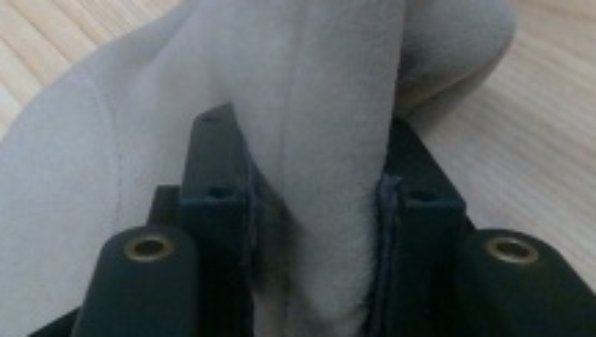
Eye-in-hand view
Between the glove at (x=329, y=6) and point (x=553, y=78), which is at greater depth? point (x=553, y=78)
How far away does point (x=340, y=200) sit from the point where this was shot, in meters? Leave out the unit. 0.085
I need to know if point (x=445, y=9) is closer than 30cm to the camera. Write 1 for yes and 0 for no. 1
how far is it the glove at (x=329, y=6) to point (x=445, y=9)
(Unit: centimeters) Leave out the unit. 3.6
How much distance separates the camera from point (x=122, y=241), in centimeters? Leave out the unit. 7.0
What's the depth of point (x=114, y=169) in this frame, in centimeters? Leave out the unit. 12.9
